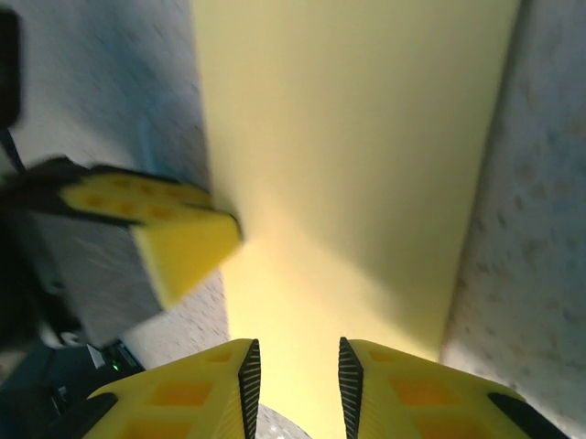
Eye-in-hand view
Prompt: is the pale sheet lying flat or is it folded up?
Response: it looks like it's lying flat on the speckled surface.

Prompt: What is the depth value of the spot at 98,147? Tell me briefly.
Response: Looks like 24.4 cm.

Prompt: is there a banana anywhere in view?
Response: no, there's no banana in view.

Prompt: Which of these is closer to the viewer: the paper at 367,155 or the spot at 134,27? Tell me briefly.
Response: The paper at 367,155 is in front.

Prompt: Checking: how far is the spot at 63,223 from my camera right now? Tell me briefly.
Response: Close to 11.4 cm.

Prompt: For this image, determine the depth of the spot at 396,44. Tell me briefly.
Response: Around 7.7 cm.

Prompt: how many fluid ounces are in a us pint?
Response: 16 fluid ounces

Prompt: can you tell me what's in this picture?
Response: a pale yellow sheet lies on a speckled grey surface, with yellow and orange gripper fingers at the bottom and a blurry black and yellow gripper-like object on the left.

